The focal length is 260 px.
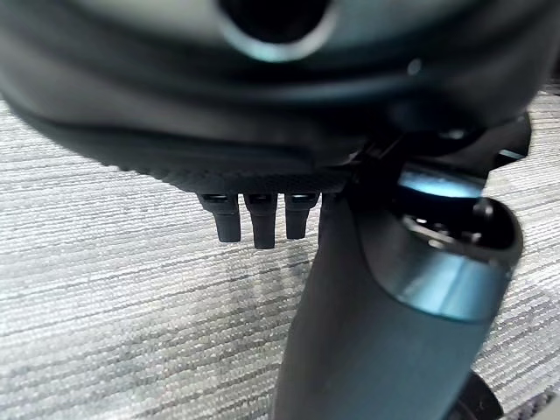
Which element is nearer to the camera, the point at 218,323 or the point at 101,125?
the point at 101,125

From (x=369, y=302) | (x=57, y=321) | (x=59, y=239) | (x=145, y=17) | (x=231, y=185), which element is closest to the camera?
(x=145, y=17)

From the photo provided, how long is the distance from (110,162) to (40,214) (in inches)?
8.95

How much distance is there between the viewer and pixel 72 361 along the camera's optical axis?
161mm

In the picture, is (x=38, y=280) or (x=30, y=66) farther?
(x=38, y=280)

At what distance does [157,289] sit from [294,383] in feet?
0.49

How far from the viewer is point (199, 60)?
0.04 m

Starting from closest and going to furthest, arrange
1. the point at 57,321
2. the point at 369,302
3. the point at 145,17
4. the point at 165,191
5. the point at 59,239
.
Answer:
the point at 145,17 → the point at 369,302 → the point at 57,321 → the point at 59,239 → the point at 165,191

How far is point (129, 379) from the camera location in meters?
0.16

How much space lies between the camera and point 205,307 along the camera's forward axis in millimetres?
193

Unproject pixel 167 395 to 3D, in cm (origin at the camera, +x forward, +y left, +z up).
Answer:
(15.8, 7.3, -10.3)

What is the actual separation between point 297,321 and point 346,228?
3.9 centimetres

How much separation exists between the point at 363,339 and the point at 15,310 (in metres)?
0.23

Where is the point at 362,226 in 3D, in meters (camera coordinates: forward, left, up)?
(0.064, -0.017, -0.001)

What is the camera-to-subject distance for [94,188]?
0.24m

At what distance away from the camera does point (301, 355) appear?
81 mm

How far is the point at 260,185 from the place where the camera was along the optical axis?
9.2cm

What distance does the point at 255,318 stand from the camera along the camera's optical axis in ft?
0.63

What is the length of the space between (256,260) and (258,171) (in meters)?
0.16

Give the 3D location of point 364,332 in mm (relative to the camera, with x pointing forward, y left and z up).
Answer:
(62, -17, -26)

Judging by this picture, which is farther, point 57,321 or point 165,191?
point 165,191

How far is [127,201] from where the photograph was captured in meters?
0.24
